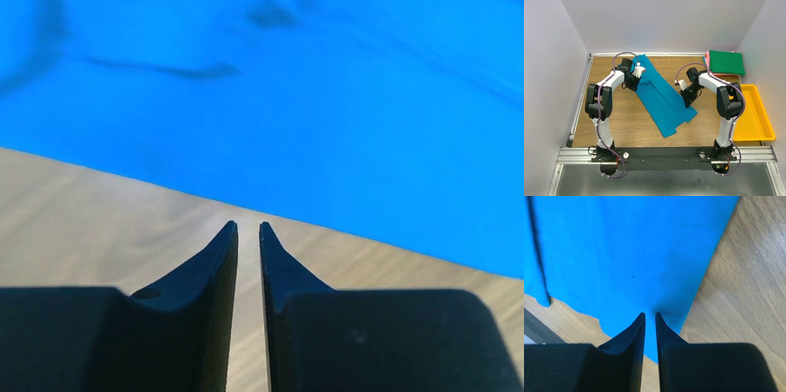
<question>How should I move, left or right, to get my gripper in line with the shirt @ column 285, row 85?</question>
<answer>right</answer>
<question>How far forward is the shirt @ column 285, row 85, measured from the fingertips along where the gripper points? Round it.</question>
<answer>6 cm</answer>
